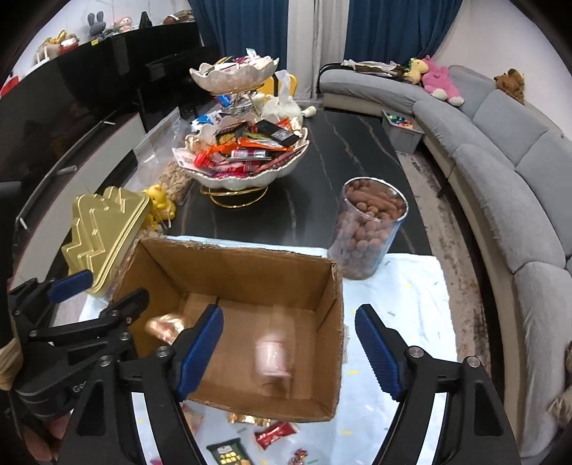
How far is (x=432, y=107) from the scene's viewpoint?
106.8cm

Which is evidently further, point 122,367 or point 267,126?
point 267,126

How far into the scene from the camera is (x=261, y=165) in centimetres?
39.2

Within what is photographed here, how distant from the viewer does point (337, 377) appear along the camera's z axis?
0.483 ft

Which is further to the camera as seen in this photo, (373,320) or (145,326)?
(145,326)

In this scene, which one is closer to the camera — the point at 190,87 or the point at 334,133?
the point at 334,133

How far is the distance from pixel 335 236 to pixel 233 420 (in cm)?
32.1

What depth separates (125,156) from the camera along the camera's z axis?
1.105m

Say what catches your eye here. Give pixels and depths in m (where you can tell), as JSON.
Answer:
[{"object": "black table", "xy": [340, 142], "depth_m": 0.637}, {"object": "pale pink packet", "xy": [272, 356]}, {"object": "light cloth", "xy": [400, 286], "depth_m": 0.351}, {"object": "dark green packet", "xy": [228, 454]}, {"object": "tiered bowl", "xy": [247, 171], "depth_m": 0.400}]

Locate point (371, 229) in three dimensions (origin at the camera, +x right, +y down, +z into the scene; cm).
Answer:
(10.7, -2.2, 27.4)

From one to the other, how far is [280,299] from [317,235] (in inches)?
6.60

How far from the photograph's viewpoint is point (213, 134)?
476mm

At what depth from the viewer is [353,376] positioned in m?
0.271

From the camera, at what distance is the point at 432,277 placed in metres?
0.356

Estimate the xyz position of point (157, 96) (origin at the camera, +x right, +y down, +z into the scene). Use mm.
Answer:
(-1036, -1174, 1196)

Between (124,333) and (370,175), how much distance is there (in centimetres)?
59.7

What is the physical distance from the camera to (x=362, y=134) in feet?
2.248

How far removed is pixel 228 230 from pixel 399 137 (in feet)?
4.729
